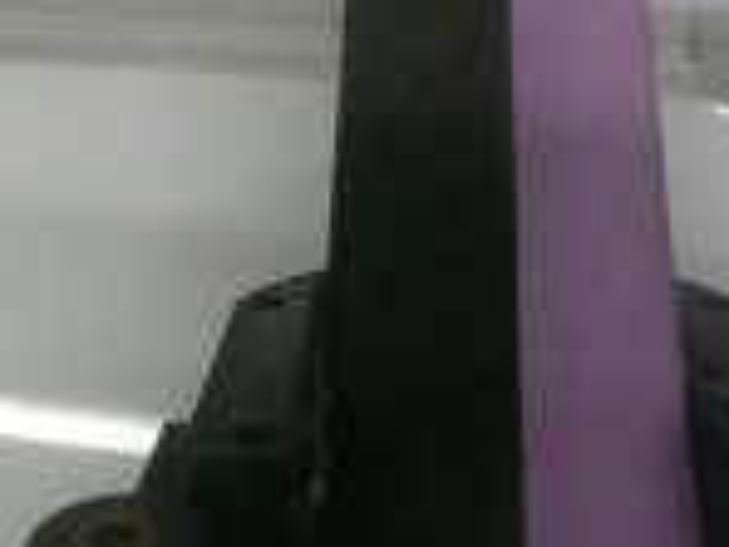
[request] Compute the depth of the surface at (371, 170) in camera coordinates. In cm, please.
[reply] 9.0
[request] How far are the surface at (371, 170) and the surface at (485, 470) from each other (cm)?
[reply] 2.7
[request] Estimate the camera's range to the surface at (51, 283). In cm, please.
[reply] 15.5
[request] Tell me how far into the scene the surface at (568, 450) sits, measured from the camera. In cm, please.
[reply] 8.0
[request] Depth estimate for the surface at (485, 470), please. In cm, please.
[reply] 7.9
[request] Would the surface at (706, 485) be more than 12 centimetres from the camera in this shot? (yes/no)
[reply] No.
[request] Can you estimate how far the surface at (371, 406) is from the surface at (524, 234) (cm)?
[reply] 1.9
